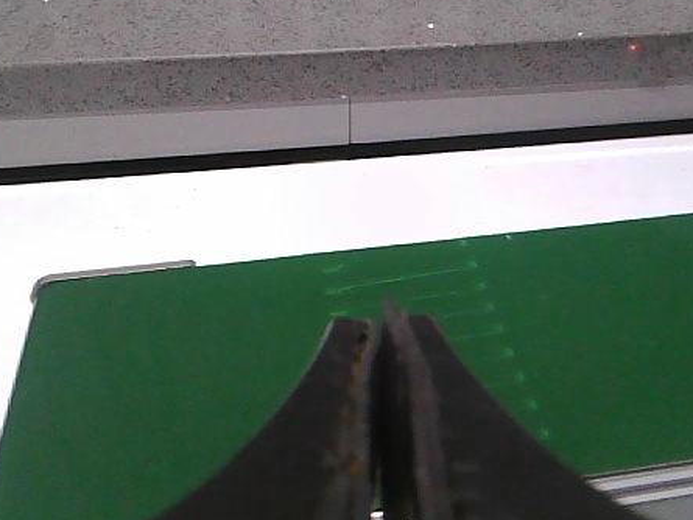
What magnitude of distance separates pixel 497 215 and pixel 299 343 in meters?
0.231

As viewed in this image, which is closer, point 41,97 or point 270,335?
point 270,335

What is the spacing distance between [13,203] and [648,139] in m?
0.492

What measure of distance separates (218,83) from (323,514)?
0.505m

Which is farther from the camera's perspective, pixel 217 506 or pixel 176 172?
pixel 176 172

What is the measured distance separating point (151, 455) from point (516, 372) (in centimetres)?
15.9

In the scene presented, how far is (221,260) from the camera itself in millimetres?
510

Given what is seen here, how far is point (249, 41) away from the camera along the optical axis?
21.34 inches

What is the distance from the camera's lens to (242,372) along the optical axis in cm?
35.1

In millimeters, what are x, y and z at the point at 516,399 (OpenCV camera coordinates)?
(74, 60, 337)

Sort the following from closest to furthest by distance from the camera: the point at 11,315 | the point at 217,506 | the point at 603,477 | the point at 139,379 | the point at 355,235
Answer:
the point at 217,506 → the point at 603,477 → the point at 139,379 → the point at 11,315 → the point at 355,235

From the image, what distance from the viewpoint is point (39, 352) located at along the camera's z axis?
1.189ft

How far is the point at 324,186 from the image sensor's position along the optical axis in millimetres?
569

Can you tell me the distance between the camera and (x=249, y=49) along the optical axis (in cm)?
53.4

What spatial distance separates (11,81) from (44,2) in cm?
10.6

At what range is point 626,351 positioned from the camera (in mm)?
354

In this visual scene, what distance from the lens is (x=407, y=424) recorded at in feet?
0.326

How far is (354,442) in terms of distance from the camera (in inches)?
3.31

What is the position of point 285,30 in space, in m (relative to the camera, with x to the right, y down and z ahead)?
(-0.045, -0.170, 0.555)

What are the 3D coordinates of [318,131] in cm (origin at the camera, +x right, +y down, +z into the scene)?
(-2.2, -10.0, 58.8)

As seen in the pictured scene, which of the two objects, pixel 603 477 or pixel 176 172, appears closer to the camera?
pixel 603 477

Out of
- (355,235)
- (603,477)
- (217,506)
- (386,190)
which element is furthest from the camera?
(386,190)

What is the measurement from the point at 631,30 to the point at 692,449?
0.350 m
